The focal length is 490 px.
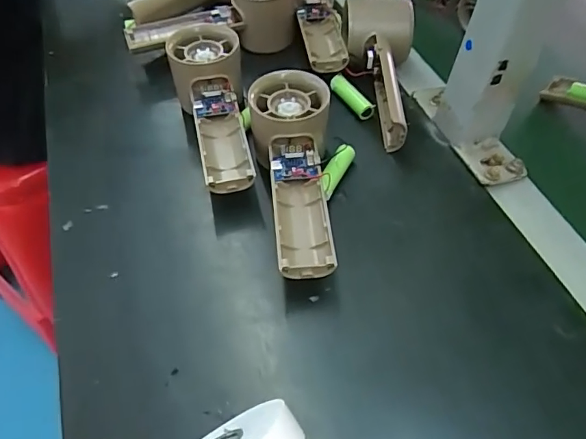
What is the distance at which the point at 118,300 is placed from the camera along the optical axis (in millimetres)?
309

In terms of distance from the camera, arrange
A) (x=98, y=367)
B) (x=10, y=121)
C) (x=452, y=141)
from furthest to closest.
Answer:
(x=10, y=121), (x=452, y=141), (x=98, y=367)

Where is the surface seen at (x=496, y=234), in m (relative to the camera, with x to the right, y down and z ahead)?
(0.139, 0.010, 0.335)

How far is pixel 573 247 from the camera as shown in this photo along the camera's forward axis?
32.9 cm

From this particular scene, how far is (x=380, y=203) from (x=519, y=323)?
118mm

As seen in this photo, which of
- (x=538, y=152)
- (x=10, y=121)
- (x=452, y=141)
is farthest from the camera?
(x=10, y=121)

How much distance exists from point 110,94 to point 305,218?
25.9cm

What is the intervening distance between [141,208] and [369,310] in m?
0.177

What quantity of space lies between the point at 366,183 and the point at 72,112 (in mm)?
278

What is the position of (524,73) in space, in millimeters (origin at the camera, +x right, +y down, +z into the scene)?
(158, -100, 336)

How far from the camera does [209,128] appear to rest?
36.9 cm

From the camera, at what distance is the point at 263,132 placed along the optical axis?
342mm

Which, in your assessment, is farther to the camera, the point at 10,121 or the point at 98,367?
the point at 10,121

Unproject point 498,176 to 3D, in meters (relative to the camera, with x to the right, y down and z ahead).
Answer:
(0.147, -0.031, 0.352)

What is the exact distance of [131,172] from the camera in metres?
0.379

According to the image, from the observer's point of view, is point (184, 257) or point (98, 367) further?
point (184, 257)

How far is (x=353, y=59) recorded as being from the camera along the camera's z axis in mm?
414

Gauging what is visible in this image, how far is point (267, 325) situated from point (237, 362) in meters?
0.028

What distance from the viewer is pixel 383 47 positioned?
406 millimetres

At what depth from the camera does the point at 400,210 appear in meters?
0.349

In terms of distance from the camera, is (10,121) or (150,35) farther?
(10,121)

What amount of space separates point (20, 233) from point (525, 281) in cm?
78.9

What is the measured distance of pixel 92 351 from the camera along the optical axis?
11.26 inches
